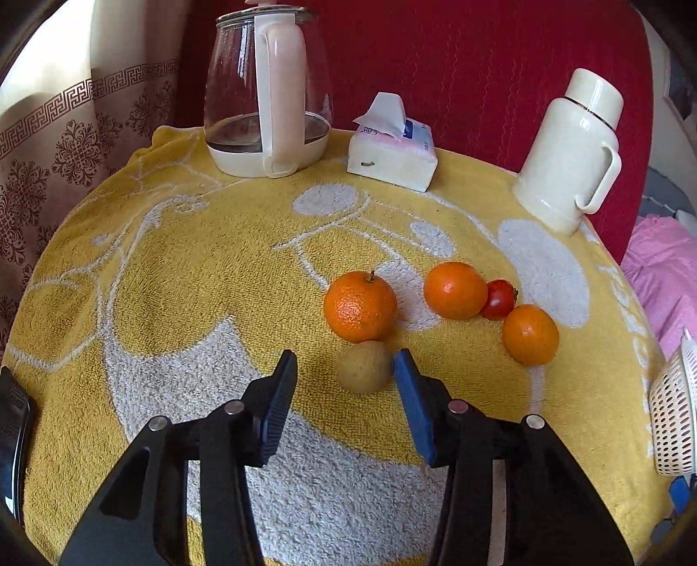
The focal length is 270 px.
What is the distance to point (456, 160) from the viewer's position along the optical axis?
34.5 cm

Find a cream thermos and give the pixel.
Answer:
(571, 148)

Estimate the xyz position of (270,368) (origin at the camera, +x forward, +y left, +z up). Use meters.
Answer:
(0.132, 0.039, -0.043)

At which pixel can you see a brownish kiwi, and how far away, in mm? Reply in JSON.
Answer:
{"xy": [363, 367], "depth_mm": 119}

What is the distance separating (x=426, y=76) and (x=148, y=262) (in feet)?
2.338

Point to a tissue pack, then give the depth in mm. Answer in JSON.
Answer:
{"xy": [392, 150], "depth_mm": 245}

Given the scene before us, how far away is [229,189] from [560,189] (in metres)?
0.399

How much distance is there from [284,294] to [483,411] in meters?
0.140

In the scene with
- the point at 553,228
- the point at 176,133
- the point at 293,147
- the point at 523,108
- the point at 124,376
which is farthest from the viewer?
the point at 523,108

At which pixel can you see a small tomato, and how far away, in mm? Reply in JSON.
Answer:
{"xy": [500, 298], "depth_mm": 158}

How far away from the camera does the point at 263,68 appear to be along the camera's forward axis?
0.484ft

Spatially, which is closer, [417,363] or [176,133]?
[417,363]

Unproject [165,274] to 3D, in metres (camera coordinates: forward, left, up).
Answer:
(0.157, 0.126, 0.009)

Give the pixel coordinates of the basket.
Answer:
(673, 418)

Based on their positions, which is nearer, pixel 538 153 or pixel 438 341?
pixel 438 341

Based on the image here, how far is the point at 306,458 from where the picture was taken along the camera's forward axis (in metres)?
0.106

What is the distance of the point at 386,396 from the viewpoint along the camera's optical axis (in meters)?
0.131

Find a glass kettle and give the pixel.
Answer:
(266, 92)

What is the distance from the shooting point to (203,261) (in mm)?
167

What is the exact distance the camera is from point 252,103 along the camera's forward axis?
198 millimetres

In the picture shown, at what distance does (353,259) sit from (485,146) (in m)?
0.667

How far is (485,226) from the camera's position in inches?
9.67

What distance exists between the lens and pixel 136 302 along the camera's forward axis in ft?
0.449
